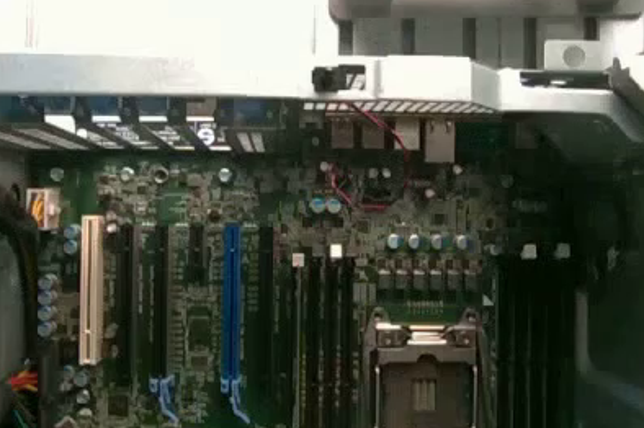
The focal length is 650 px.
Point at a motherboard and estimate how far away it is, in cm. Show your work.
Position in the image: (260, 319)
Edges: (58, 354), (497, 318)
Size in the image = √((497 − 58)² + (354 − 318)²) = 440 px
Actual size ≈ 26.4 cm
Depth = focal length × actual size / size in the image = 650 × 26.4 / 440 = 39.0 cm
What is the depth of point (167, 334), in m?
0.382
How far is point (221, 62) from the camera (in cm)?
23.8
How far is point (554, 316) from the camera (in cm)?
39.1
